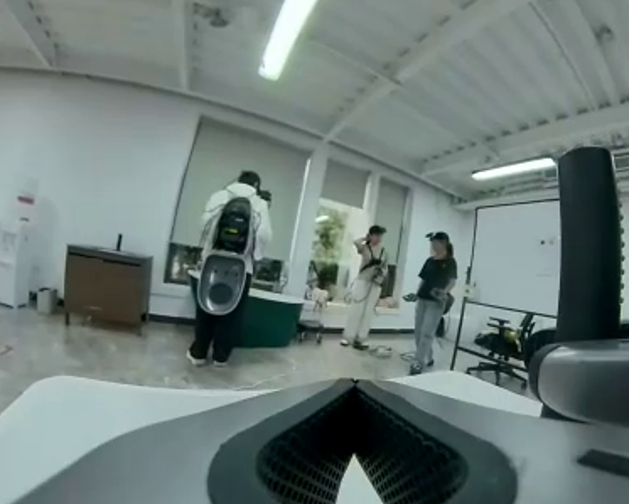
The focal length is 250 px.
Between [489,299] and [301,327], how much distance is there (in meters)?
1.969

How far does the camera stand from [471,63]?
1.604 m

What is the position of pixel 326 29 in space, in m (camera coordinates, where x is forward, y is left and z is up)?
(1.695, -0.041, 1.818)

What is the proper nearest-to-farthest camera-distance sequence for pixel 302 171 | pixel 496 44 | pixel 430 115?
pixel 496 44
pixel 430 115
pixel 302 171

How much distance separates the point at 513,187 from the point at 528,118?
176.1 cm

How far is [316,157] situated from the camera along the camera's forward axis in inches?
131.92

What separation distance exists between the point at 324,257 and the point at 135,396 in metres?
3.116

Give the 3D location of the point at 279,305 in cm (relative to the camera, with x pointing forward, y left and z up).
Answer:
(250.1, 35.6, -53.4)

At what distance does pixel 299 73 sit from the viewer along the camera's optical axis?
2295 millimetres

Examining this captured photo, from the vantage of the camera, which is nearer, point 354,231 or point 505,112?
point 505,112

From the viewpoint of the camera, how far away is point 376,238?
2.988 meters

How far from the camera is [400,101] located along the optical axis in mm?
2412

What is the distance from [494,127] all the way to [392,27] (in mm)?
1712

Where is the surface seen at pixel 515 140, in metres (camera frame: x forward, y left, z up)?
(2.237, -2.252, 1.308)

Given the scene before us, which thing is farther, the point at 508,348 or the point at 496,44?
the point at 508,348

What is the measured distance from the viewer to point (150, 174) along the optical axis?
263.8 centimetres

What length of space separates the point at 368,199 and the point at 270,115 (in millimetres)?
1794

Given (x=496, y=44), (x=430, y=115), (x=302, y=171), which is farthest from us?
(x=302, y=171)

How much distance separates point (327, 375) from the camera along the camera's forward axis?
2067 millimetres

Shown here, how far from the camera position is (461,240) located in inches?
174.31

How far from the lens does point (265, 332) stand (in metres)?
2.476

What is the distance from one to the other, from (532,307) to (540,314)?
0.265ft

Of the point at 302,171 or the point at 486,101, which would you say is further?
the point at 302,171
